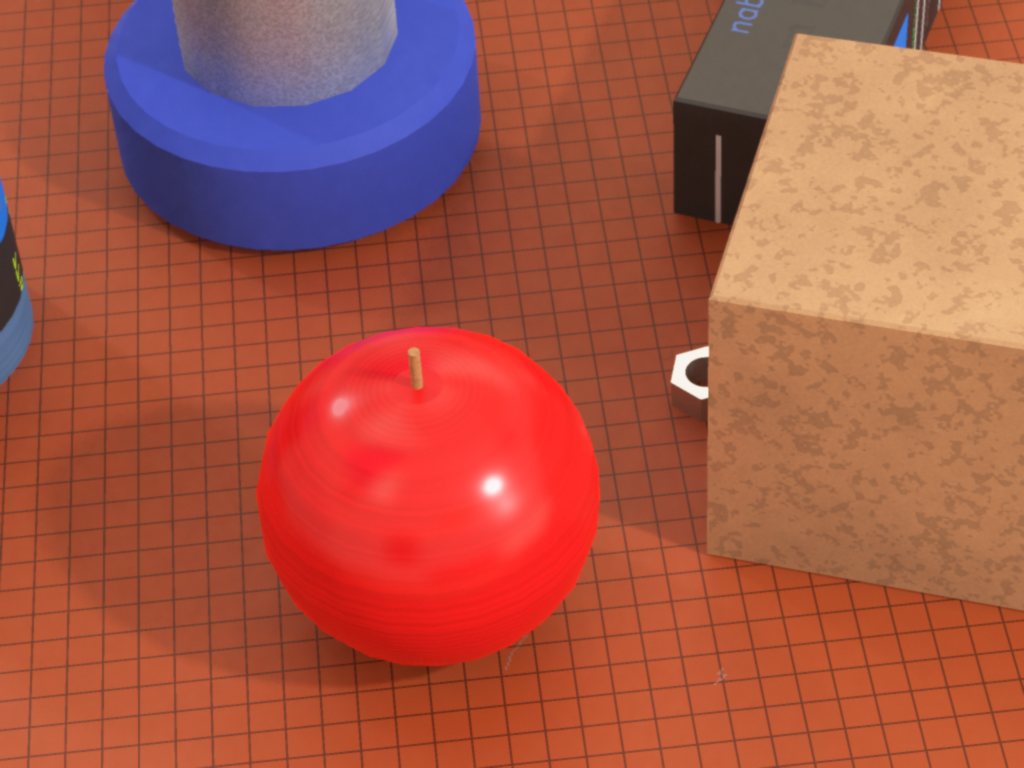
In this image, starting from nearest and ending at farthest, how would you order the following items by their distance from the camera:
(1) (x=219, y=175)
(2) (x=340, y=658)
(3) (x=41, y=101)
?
(2) (x=340, y=658)
(1) (x=219, y=175)
(3) (x=41, y=101)

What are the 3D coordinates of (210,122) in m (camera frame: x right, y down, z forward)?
(-0.077, -0.067, 0.690)

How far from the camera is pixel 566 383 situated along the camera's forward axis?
668 millimetres

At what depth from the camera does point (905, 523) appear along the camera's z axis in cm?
60.0

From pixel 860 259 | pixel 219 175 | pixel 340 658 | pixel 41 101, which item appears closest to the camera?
pixel 860 259

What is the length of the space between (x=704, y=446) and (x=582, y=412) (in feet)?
0.10

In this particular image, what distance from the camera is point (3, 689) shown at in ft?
2.00

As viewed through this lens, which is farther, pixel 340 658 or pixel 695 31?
pixel 695 31

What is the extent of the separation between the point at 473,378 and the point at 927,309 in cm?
9.7

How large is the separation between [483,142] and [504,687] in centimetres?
18.7

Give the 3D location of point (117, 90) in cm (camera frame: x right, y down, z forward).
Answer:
(-10.3, -7.7, 70.4)

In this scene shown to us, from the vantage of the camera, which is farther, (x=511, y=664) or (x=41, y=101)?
(x=41, y=101)

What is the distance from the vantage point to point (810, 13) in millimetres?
701

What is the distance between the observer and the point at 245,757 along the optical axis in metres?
0.59

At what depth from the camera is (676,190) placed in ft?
2.30

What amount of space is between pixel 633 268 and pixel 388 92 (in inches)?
3.07

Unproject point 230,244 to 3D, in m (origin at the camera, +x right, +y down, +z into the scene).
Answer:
(-0.073, -0.036, 0.703)

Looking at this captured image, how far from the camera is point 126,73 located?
0.70 metres

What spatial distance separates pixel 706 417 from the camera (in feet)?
2.15

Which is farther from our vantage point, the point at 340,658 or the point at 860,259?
the point at 340,658

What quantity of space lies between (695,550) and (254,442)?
113 mm

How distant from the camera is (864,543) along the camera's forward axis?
1.997ft

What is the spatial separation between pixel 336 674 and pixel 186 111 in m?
0.17
